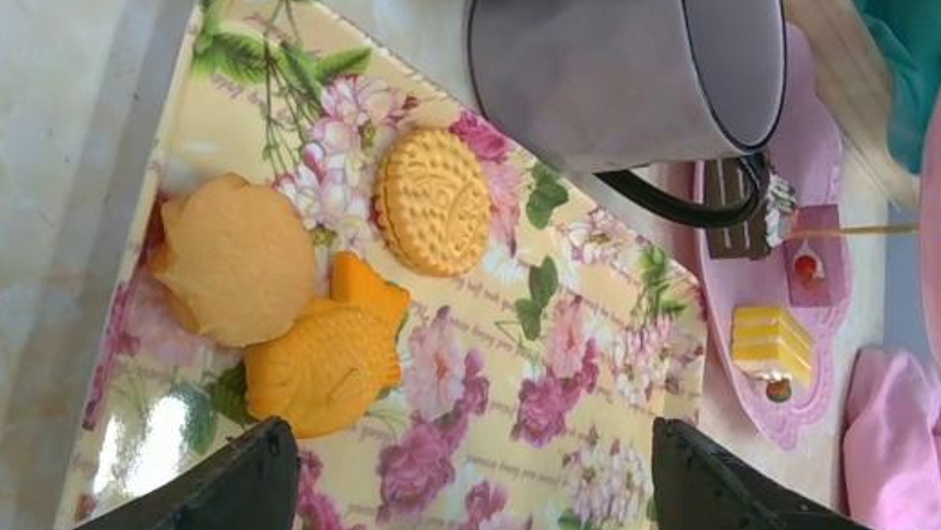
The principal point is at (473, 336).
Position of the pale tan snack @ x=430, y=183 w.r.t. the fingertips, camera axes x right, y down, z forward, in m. (-0.014, -0.068, 0.102)
